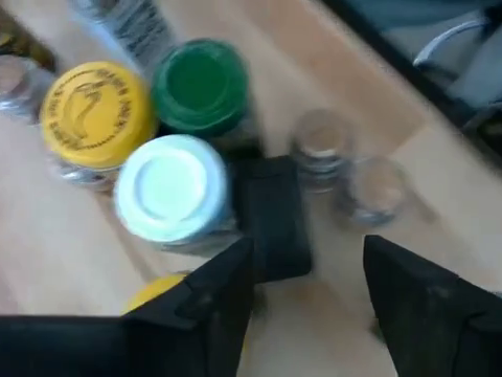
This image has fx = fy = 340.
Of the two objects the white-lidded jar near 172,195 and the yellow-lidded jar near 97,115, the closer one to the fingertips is the white-lidded jar.
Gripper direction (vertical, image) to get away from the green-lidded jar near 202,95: down.
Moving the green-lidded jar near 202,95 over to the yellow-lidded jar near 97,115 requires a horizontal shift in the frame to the left.
